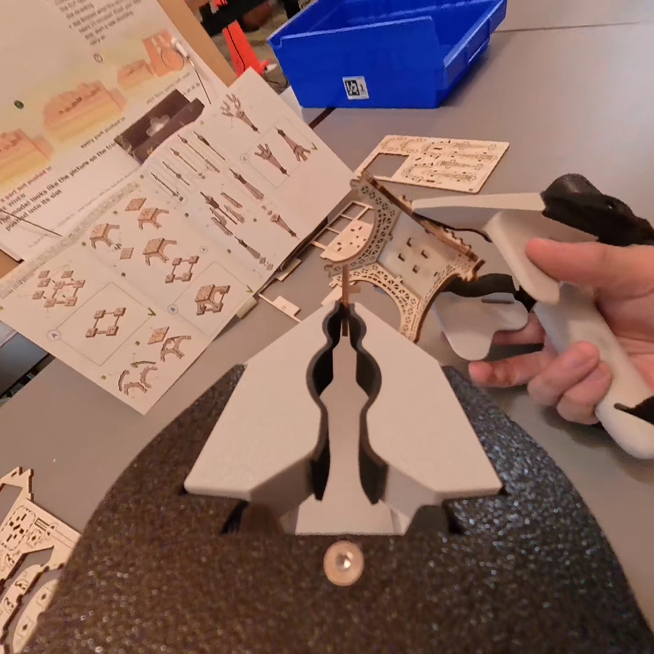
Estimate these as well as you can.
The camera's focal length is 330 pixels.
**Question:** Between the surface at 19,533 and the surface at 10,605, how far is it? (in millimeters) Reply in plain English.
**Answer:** The distance separating the surface at 10,605 and the surface at 19,533 is roughly 53 mm.

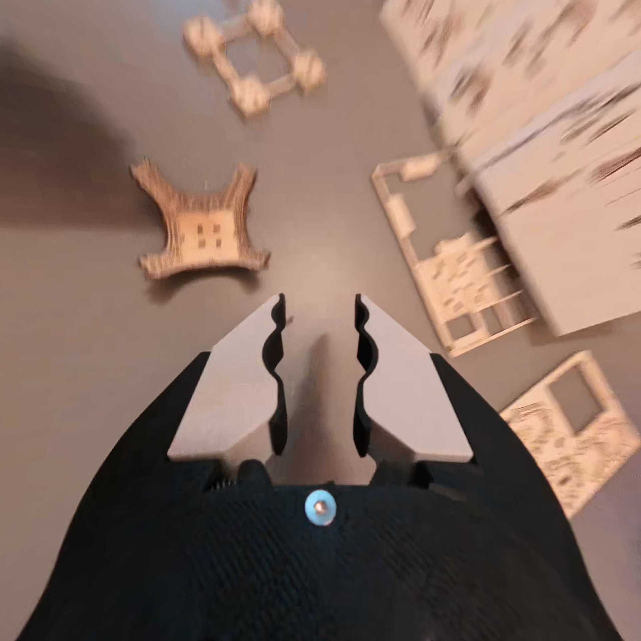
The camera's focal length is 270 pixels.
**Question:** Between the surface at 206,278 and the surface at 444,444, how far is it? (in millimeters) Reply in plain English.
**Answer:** The distance separating the surface at 444,444 and the surface at 206,278 is roughly 171 mm.

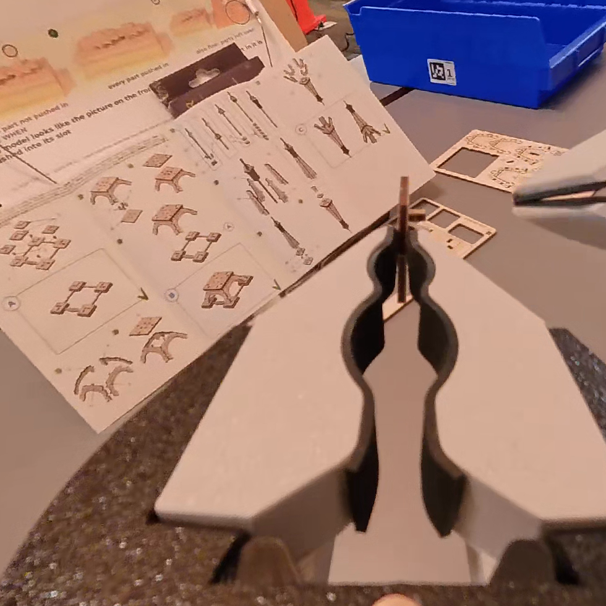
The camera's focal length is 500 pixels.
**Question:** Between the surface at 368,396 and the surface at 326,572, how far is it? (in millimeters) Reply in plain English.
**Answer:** The distance separating the surface at 326,572 and the surface at 368,396 is roughly 214 mm.

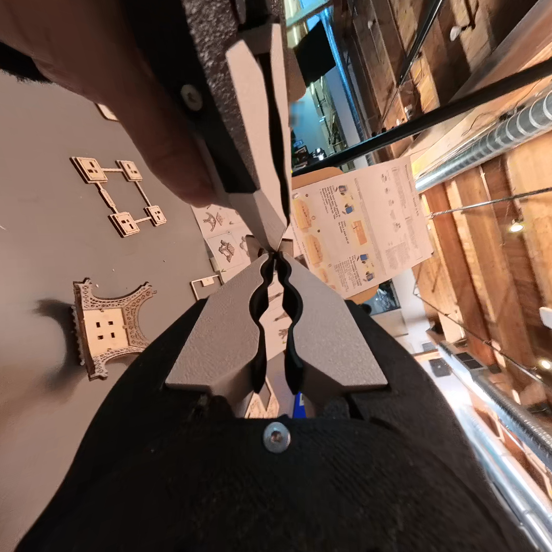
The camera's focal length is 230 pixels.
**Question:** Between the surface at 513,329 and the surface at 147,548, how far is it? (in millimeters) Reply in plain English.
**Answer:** The distance separating the surface at 147,548 and the surface at 513,329 is roughly 5631 mm.

